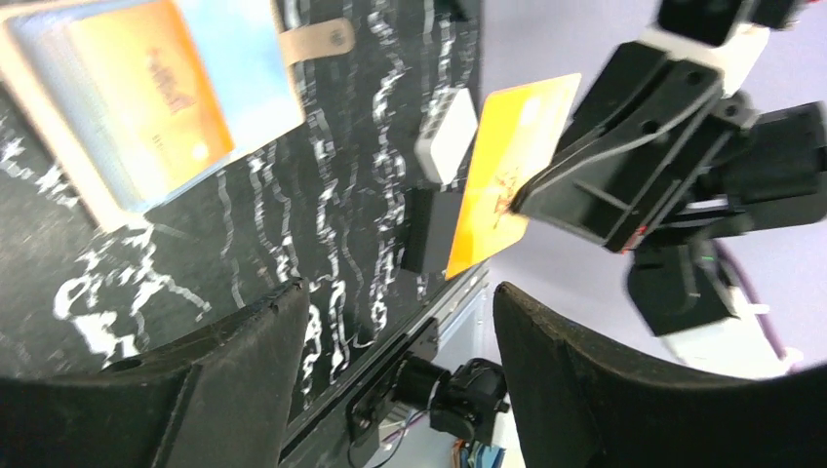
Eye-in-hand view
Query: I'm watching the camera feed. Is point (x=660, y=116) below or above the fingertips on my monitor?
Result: above
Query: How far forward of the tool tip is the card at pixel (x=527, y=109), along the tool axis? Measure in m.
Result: approximately 0.056 metres
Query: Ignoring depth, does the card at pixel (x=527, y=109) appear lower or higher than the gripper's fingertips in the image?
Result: higher
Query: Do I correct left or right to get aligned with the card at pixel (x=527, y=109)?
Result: right
